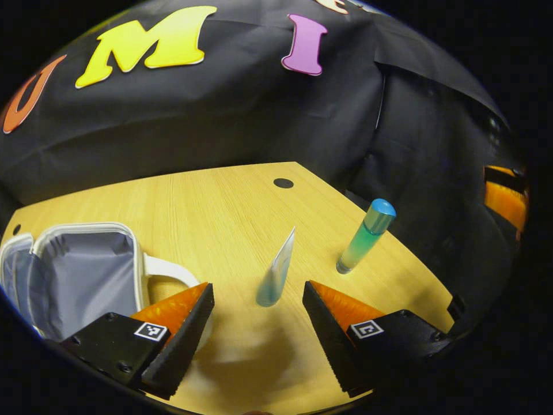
Not the pixel distance, the real one: how far is the spot at pixel 141,308 from the spot at pixel 331,280?
1. 4.5 in 2. 9.7 in
-> 2
3 in: is the spot at pixel 143,262 farther than that from the camera?
1. Yes 2. No
-> 1
For the spot at pixel 307,114 and the spot at pixel 160,249, whose distance to the camera is larger?
1. the spot at pixel 307,114 2. the spot at pixel 160,249
-> 1
Depth estimate for the spot at pixel 141,308, please.
1. 4.5 in 2. 10.3 in 3. 6.8 in
-> 1
Between the spot at pixel 331,280 and the spot at pixel 243,79, which is nearer the lens?
1. the spot at pixel 331,280 2. the spot at pixel 243,79
-> 1
Where along the depth axis is the spot at pixel 116,242, counting from the camera?
1. 6.9 in 2. 10.2 in
-> 1
